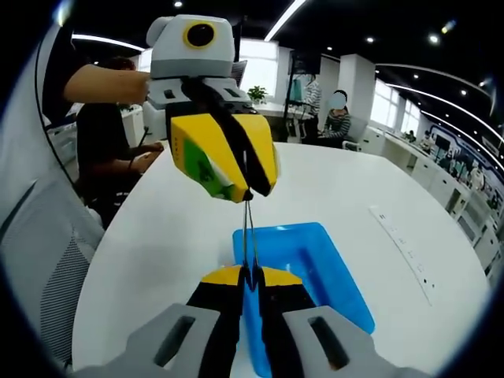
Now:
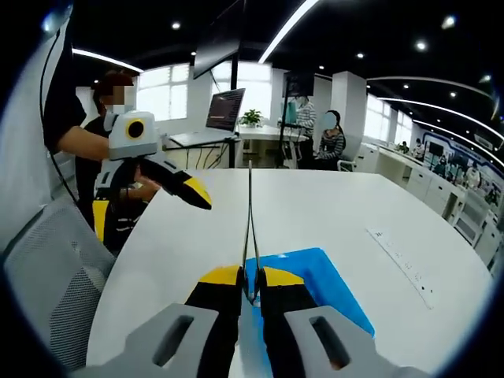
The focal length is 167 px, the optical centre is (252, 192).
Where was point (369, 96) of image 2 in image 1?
[378, 81]
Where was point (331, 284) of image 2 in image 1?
[330, 265]
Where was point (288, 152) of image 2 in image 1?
[292, 129]
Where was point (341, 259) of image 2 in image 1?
[342, 238]
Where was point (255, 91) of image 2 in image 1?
[260, 68]
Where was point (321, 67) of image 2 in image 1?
[329, 48]
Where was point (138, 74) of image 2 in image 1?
[140, 53]
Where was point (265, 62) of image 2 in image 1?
[271, 40]
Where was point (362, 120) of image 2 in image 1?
[369, 104]
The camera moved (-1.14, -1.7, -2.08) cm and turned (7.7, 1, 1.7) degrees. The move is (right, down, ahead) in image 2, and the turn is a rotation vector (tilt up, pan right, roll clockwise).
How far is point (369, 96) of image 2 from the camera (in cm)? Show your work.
In image 1: (378, 81)
Lens distortion: too large to triangulate
Depth ≈ 346.9 cm
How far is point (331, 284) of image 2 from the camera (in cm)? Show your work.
In image 1: (330, 265)
Lens distortion: too large to triangulate
Depth ≈ 19.1 cm
